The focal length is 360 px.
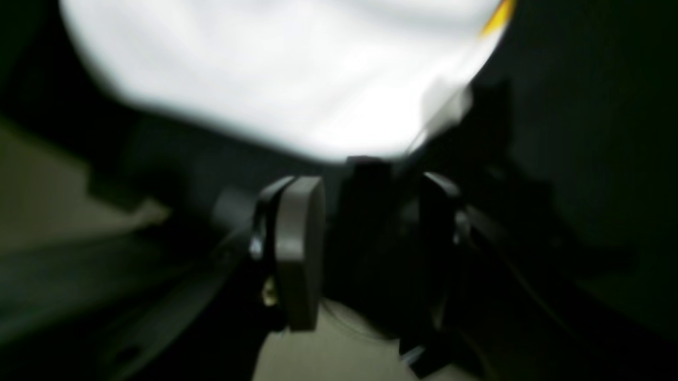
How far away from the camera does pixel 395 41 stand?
0.572ft

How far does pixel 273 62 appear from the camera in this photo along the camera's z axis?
0.612 feet

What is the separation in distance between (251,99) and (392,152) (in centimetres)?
7.8

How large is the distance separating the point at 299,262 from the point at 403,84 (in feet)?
0.405

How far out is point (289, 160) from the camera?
0.647 ft

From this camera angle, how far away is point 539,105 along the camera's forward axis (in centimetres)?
17.4

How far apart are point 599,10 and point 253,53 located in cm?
17.0

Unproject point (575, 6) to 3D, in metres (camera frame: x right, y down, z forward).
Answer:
(0.114, -0.089, 0.164)

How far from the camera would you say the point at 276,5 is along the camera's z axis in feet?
0.599

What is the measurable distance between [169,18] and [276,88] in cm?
6.4

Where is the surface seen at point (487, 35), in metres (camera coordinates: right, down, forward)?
(0.071, -0.074, 0.167)

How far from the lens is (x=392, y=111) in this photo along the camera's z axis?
7.03 inches

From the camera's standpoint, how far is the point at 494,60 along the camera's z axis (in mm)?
173

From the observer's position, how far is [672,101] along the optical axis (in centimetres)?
16.4

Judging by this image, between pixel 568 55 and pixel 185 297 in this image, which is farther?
pixel 568 55

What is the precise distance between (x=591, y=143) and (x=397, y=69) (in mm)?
106

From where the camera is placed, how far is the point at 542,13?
167 millimetres

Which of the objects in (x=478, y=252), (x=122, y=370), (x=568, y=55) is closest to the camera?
(x=122, y=370)

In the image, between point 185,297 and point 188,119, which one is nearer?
point 185,297

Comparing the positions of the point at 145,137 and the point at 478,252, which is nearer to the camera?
the point at 478,252

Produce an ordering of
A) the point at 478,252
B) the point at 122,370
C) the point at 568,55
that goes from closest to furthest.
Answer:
the point at 122,370 < the point at 478,252 < the point at 568,55

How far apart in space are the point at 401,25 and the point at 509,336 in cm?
15.2

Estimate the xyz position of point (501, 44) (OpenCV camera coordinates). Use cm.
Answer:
(8.0, -7.2, 17.2)
